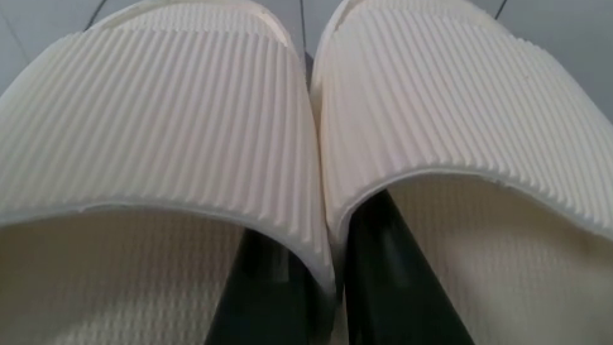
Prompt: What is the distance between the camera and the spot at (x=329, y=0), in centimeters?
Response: ~54.1 cm

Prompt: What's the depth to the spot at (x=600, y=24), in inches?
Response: ~10.6 in

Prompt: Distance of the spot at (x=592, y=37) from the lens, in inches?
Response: ~10.9 in

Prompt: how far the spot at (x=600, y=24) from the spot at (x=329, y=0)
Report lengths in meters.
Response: ~0.341 m

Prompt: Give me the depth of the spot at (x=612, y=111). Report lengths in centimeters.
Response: ~29.4 cm

